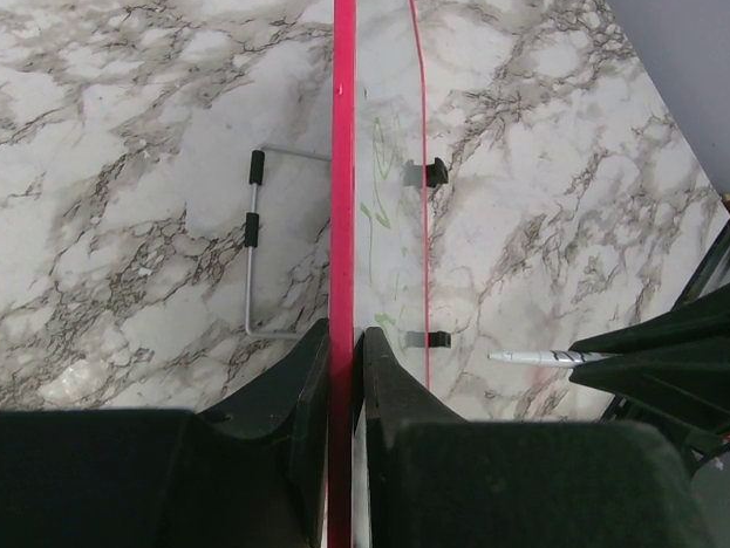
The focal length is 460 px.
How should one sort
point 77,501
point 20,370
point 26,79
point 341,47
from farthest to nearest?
1. point 26,79
2. point 20,370
3. point 341,47
4. point 77,501

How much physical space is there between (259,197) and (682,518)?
36.0cm

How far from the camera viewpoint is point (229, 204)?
13.97 inches

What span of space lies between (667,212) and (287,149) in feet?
1.64

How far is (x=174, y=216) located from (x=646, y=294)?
52.9 centimetres

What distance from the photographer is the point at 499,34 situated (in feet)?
1.65

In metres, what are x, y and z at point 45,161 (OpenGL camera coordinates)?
(-0.216, 0.076, -0.307)

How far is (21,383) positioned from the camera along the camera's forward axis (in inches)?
11.23

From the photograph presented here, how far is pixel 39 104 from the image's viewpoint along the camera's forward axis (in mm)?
310

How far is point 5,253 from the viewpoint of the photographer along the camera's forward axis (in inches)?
11.46

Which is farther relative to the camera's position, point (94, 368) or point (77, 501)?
point (94, 368)

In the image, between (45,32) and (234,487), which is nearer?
(234,487)

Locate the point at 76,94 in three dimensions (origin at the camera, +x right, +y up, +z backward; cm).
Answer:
(-20.3, 12.6, -32.0)

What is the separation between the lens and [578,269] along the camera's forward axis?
1.658ft

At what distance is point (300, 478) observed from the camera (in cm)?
8.2

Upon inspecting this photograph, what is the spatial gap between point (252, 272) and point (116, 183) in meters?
0.11

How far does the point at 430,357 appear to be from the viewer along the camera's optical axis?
41.1 centimetres

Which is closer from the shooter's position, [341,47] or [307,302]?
[341,47]

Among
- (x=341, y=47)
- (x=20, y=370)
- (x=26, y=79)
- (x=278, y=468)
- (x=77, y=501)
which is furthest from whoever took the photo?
(x=26, y=79)

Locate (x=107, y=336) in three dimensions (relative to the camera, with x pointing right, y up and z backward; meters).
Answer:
(-0.175, -0.043, -0.308)

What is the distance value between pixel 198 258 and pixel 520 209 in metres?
0.33

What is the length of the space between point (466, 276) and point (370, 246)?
11.76 inches

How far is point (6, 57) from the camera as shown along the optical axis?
306 mm
